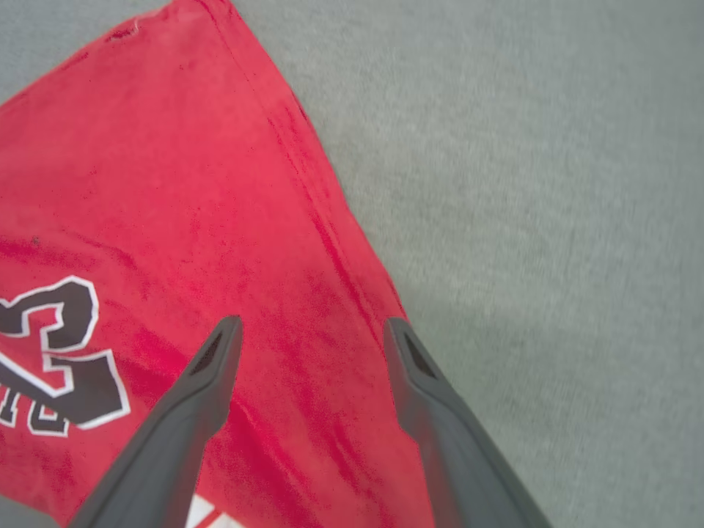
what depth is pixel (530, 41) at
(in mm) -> 224
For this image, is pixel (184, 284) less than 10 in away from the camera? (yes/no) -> yes
